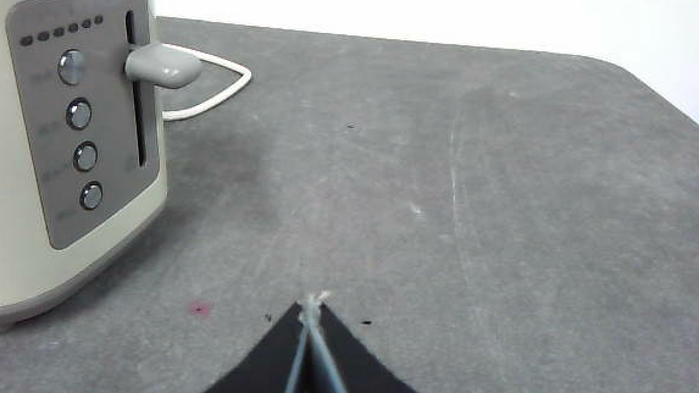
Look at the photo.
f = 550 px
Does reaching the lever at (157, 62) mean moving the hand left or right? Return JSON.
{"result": "left"}
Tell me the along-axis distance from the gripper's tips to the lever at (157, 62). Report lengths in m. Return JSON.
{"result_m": 0.142}
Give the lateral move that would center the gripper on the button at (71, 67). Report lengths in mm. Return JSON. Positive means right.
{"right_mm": -101}
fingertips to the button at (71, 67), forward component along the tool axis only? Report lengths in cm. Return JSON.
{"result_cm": 11.7}
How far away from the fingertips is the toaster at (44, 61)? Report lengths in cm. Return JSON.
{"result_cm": 15.6}
